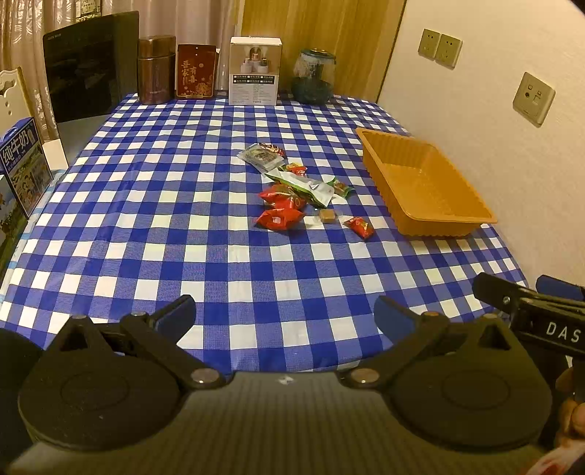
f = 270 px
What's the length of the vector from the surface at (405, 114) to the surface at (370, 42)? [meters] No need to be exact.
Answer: The distance from the surface at (405, 114) to the surface at (370, 42) is 0.28 meters.
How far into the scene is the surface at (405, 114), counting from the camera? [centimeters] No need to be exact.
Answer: The surface at (405, 114) appears at a camera distance of 75 centimeters.
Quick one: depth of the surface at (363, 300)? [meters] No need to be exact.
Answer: The surface at (363, 300) appears at a camera distance of 0.31 meters.
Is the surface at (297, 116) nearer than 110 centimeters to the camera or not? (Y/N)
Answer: Y
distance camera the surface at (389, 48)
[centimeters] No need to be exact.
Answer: In camera coordinates, the surface at (389, 48) has a depth of 73 centimeters.
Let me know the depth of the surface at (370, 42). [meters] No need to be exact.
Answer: The surface at (370, 42) sits 0.71 meters from the camera.
